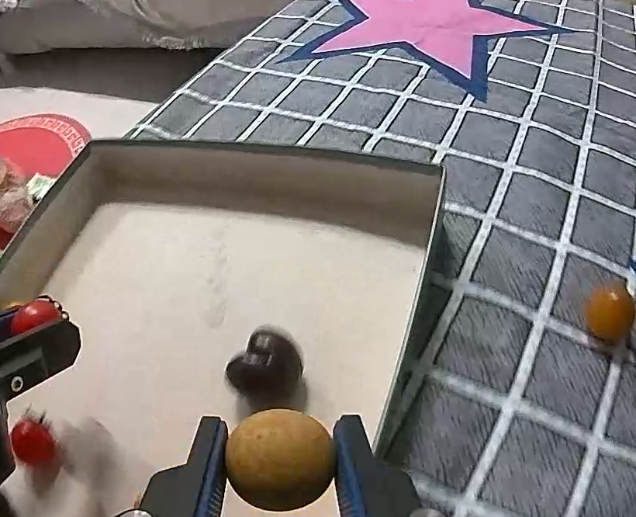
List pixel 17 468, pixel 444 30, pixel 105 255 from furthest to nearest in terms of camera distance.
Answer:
1. pixel 444 30
2. pixel 105 255
3. pixel 17 468

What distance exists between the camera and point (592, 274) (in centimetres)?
19.6

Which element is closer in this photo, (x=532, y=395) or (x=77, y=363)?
(x=532, y=395)

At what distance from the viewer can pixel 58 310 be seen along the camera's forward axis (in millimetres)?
161

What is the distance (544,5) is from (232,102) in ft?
1.002

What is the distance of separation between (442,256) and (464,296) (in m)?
0.023

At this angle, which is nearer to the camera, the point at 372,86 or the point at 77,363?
the point at 77,363

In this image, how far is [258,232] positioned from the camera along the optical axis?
0.234 meters

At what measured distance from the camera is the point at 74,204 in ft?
0.843

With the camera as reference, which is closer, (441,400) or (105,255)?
(441,400)

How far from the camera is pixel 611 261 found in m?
0.199

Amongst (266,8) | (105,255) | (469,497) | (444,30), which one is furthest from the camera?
(266,8)

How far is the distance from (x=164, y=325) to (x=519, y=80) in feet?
0.902

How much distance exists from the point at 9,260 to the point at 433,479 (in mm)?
232

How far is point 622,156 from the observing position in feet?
0.786

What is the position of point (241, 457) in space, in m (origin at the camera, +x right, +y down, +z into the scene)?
(-0.017, 0.045, 0.100)

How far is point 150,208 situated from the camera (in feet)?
0.852

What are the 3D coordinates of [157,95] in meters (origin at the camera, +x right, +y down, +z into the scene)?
(-0.503, -0.537, 1.414)

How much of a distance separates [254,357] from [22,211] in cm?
56.0

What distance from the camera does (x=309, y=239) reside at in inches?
8.96

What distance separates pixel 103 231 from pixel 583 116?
11.95 inches

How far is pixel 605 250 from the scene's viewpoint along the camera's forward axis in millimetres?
203

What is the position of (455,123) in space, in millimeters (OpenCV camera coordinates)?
(83, -82, 272)
